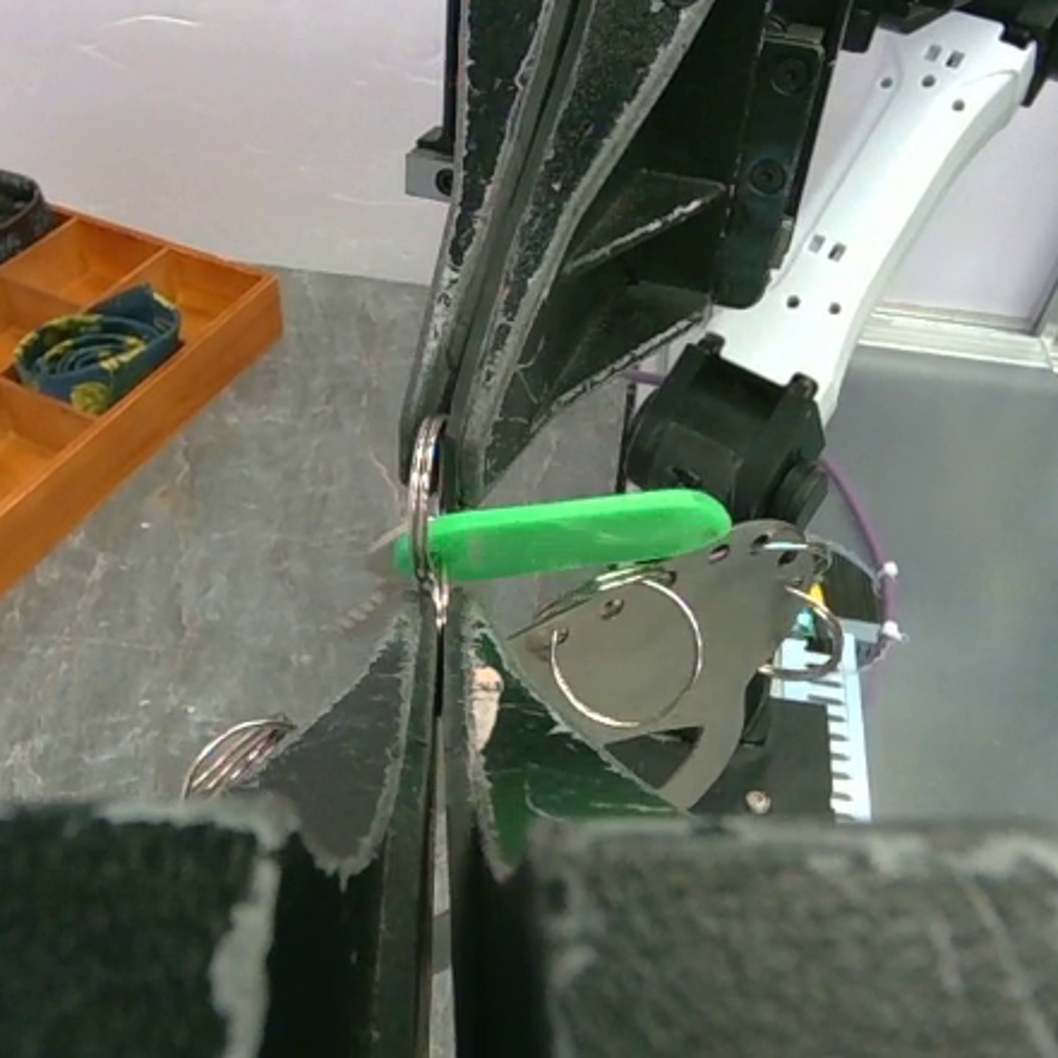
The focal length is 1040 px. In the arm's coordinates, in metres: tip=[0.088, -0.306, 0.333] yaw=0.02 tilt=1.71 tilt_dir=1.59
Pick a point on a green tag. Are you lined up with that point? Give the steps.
Green tag: pixel (653, 524)
Where the gripper would land if lowered straight down: (441, 615)
Gap right in the image: about 0.029 m
Gap up in the image: about 0.003 m
Image right, in the arm's axes = (cos(yaw), sin(yaw)) = (cos(0.02), sin(0.02)) = (1.000, 0.020)
Image up, in the arm's axes = (-sin(yaw), cos(yaw)) = (-0.020, 1.000)
Move = gap right * image right + gap up * image up = 0.029 * (1.000, 0.020) + 0.003 * (-0.020, 1.000) = (0.029, 0.004) m
Goal = tip + move = (0.088, -0.306) + (0.029, 0.004) = (0.117, -0.302) m
Distance to move = sqrt(0.029^2 + 0.004^2) = 0.029 m
Lined up (within 0.02 m)? 0.029 >= 0.02, so no
